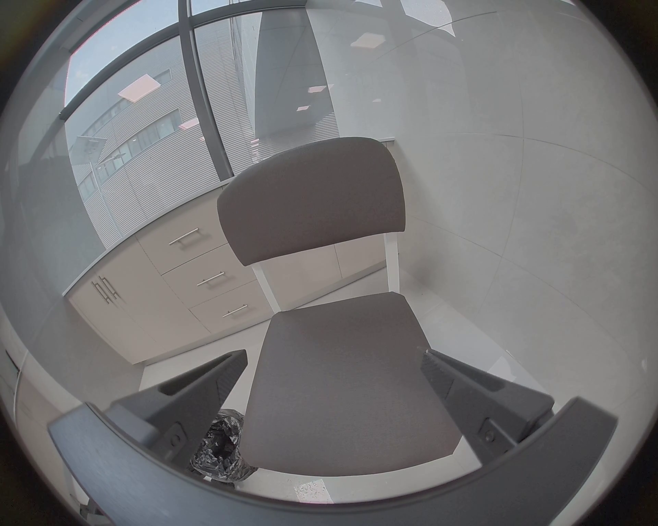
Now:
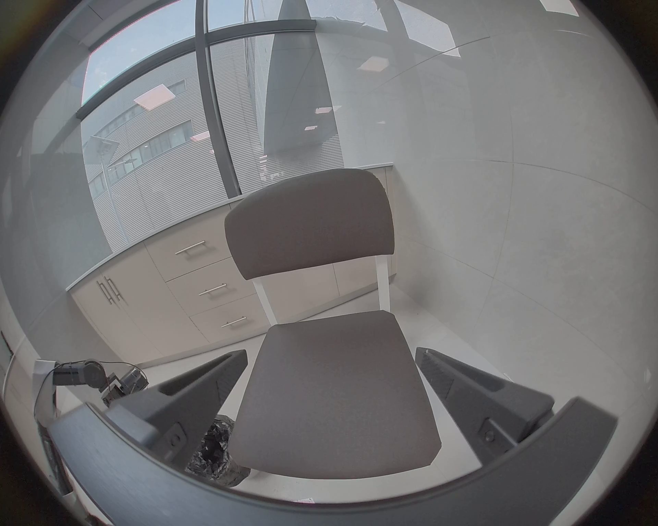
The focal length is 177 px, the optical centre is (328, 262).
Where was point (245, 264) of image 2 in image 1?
[242, 248]
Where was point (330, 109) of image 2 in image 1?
[324, 87]
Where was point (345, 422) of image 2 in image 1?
[362, 415]
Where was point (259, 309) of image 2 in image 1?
[260, 296]
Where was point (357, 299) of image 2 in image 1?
[360, 281]
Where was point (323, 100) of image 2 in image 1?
[316, 79]
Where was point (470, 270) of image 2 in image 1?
[477, 248]
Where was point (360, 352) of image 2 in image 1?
[372, 338]
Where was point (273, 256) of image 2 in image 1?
[273, 238]
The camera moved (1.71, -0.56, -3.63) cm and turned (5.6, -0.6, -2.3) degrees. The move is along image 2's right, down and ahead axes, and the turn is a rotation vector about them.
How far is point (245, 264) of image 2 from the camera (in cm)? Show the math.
Same point in image 1: (242, 248)
Lens distortion: small
With the camera's turn undone = (242, 248) rotated by (-5.6, 0.6, 2.3) degrees = (245, 262)
Parallax in y = 262 - 264 = -2 px, too small to triangulate
Depth by eye ~ 41.3 cm
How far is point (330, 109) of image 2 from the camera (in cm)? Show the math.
Same point in image 1: (324, 87)
Lens distortion: too large to triangulate
Depth by eye ~ 104.5 cm
